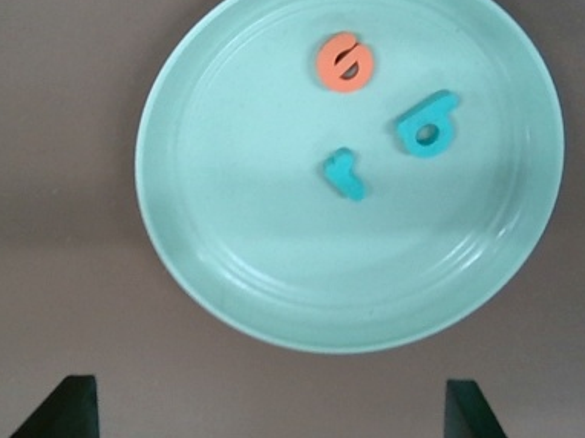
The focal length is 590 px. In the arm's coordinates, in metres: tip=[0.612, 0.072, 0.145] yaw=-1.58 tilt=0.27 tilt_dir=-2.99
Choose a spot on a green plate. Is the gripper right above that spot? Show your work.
Green plate: pixel (204, 251)
Going straight down, the gripper lands at: (278, 187)
Offset right in the image: about -0.038 m
Offset up in the image: about -0.030 m
Image right, in the arm's axes = (cos(yaw), sin(yaw)) = (cos(-1.58), sin(-1.58)) = (-0.009, -1.000)
Image up, in the arm's axes = (-sin(yaw), cos(yaw)) = (1.000, -0.009)
Move = offset right * image right + offset up * image up = -0.038 * (-0.009, -1.000) + (-0.030) * (1.000, -0.009) = (-0.030, 0.038) m
Target = tip + move = (0.612, 0.072) + (-0.030, 0.038) = (0.582, 0.110) m
Distance to move = sqrt((-0.030)^2 + 0.038^2) = 0.048 m
Lined up (within 0.02 m)? 0.048 >= 0.02, so no
